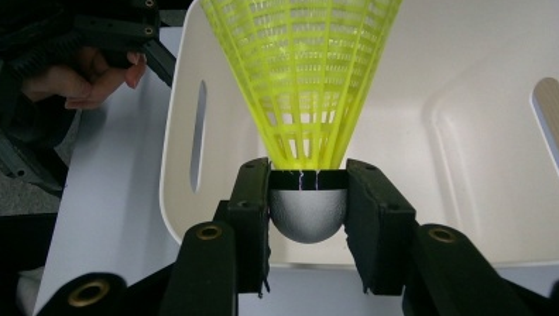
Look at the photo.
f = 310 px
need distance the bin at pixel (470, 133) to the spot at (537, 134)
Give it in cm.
6.6 cm.
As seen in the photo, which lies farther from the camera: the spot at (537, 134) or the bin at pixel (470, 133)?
The bin at pixel (470, 133).
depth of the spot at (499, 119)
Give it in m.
0.265 m.
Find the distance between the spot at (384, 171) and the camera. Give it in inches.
12.0 in.
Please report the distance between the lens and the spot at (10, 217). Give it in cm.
45.7 cm.
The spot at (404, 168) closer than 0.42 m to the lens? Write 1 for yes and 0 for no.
1
